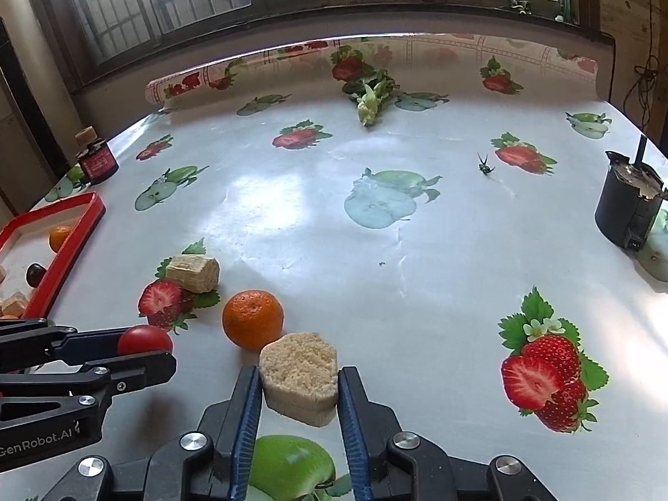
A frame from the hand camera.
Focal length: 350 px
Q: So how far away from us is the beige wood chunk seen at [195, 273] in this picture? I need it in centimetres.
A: 23.2 cm
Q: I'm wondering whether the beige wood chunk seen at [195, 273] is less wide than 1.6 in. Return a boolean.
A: true
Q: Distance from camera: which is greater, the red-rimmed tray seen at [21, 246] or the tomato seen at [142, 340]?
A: the red-rimmed tray
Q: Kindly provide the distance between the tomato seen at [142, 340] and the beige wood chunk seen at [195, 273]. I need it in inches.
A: 2.6 in
